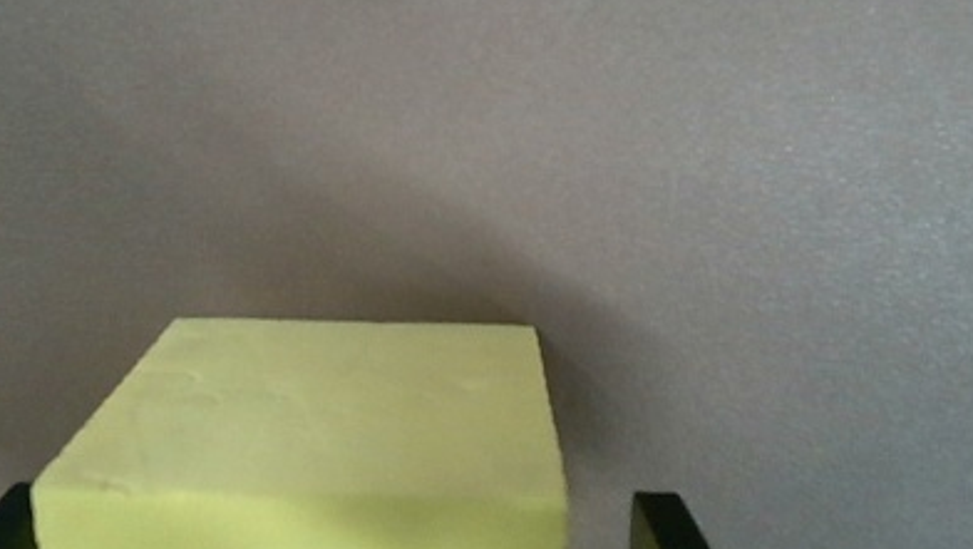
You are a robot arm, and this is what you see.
Tapping the yellow matte cube near (306, 522) on its left edge sends it which way, toward the centre or away from the centre of the image?
Answer:
Toward the centre.
Which way should the camera pan to push the yellow matte cube near (306, 522) out of the frame as quickly as possible: left or right?
Answer:
Right.
